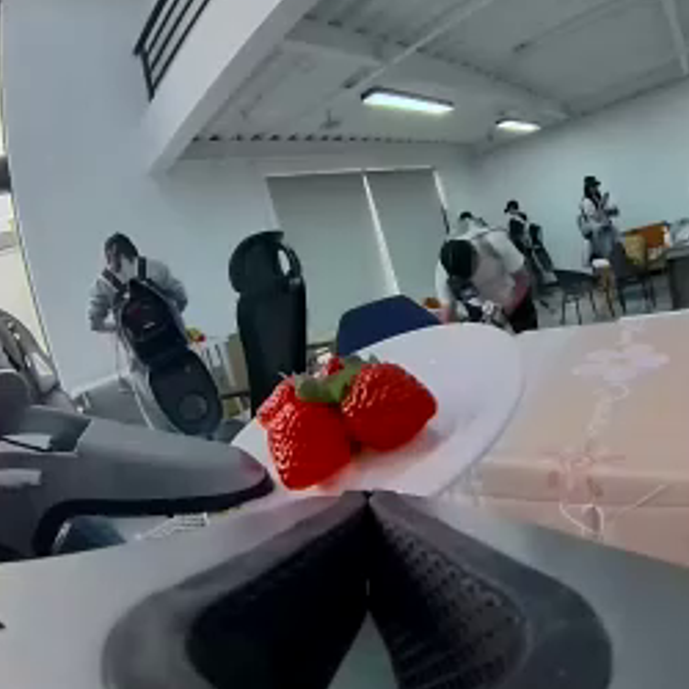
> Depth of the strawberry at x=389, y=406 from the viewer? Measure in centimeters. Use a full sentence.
Looking through the camera, the strawberry at x=389, y=406 is about 15.0 centimeters away.
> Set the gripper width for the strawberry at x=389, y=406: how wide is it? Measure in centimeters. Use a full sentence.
Width-wise, the strawberry at x=389, y=406 comes in at 3.4 centimeters.
